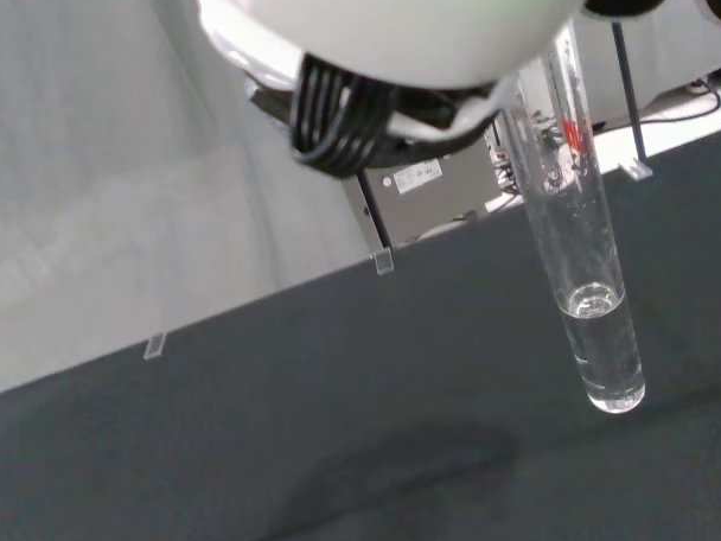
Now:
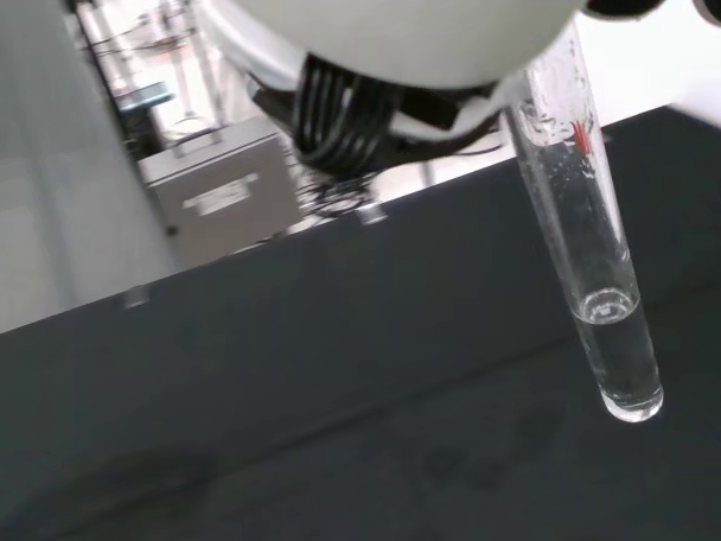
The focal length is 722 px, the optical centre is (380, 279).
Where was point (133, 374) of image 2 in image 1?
[392, 343]
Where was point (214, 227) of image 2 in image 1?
[409, 205]
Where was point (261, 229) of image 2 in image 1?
[453, 207]
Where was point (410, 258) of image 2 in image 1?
[698, 214]
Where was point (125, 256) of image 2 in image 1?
[329, 236]
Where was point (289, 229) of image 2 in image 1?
[486, 206]
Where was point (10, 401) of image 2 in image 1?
[270, 369]
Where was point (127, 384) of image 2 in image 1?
[388, 354]
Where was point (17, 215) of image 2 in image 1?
[234, 196]
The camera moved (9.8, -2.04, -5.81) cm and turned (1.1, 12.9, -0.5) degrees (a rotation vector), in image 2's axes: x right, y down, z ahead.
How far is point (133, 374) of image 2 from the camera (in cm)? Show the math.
In image 1: (392, 343)
Lens distortion: small
With the camera's turn undone = (392, 343) rotated by (-1.1, -12.9, 0.5) degrees = (226, 358)
Parallax in x = 226 − 133 = 93 px
Pixels from centre = 226 − 380 = -154 px
Depth = (focal length × move right − pixels from centre × move ahead) / parallax = (722 × 9.8 − (-154) × (-5.81)) / 93 = (7075.6 − 894.74) / 93 = 6180.86 / 93 = 66.5 cm
